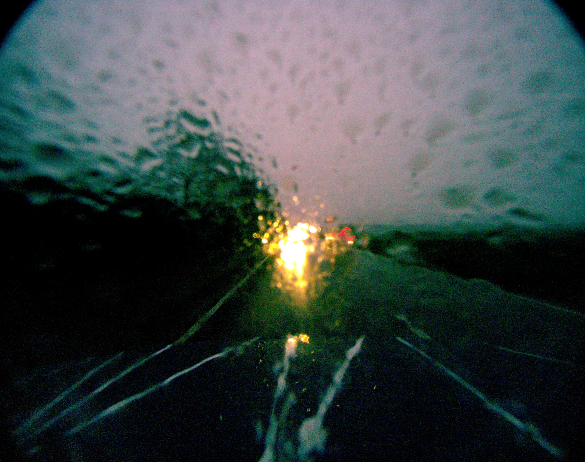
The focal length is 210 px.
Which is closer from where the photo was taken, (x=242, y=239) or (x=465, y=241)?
(x=242, y=239)

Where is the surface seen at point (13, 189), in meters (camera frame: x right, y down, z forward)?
(-11.13, -1.75, 8.16)

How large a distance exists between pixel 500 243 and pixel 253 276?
42849 millimetres

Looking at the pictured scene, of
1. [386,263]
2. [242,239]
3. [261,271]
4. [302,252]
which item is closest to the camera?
[261,271]

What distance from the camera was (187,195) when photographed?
19.1 meters

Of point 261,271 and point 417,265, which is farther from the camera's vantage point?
point 417,265

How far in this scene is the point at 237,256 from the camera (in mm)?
17048

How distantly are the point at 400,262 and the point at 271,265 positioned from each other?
6.87 metres

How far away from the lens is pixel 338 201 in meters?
2.58

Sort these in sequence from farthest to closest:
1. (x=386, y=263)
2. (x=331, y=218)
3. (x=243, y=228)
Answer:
(x=243, y=228) > (x=386, y=263) > (x=331, y=218)

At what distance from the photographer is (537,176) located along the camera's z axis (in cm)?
173

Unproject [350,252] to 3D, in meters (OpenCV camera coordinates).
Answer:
(3.94, 1.34, 14.19)

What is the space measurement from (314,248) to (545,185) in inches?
706

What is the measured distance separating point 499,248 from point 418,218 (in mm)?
31721

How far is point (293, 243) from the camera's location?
29.5 metres

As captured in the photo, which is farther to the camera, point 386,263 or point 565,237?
point 565,237

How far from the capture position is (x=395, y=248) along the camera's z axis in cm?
2685

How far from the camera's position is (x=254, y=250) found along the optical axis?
72.5ft

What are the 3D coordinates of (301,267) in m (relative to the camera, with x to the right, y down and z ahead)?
(0.34, 1.55, 9.33)

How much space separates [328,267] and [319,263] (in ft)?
3.93

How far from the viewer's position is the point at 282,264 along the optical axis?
419 inches

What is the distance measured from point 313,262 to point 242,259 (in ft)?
19.6

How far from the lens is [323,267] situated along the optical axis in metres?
9.23
